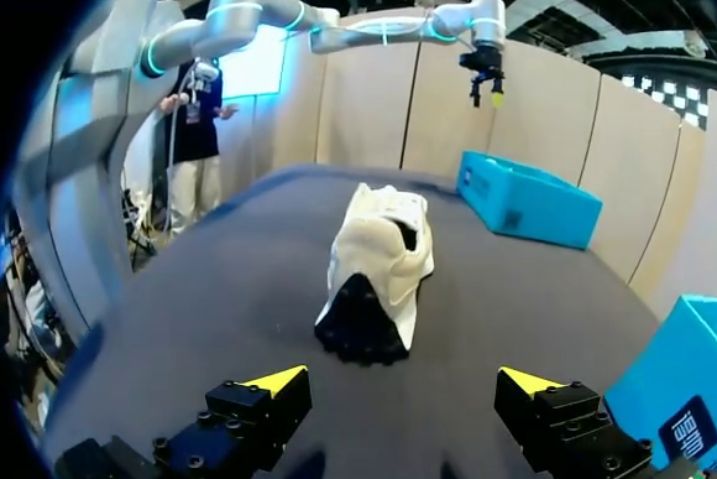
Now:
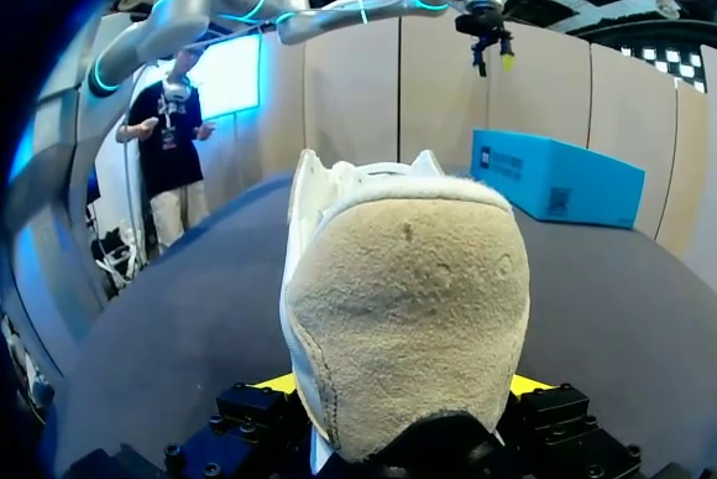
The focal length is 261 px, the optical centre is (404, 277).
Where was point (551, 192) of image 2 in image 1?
[507, 212]
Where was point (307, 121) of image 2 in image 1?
[322, 115]
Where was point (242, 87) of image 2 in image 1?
[266, 74]
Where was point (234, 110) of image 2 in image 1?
[254, 94]
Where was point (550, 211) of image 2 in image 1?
[505, 226]
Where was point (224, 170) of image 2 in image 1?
[238, 148]
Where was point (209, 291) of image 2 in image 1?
[249, 250]
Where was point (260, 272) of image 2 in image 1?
[286, 242]
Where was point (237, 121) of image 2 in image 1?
[257, 105]
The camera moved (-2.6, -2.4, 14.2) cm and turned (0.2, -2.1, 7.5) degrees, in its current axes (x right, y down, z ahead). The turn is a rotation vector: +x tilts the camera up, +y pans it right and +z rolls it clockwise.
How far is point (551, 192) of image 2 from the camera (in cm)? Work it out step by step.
In image 1: (507, 212)
Lens distortion: too large to triangulate
Depth ≈ 36.4 cm
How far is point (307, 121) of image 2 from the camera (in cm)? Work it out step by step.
In image 1: (322, 115)
Lens distortion: too large to triangulate
Depth ≈ 158.1 cm
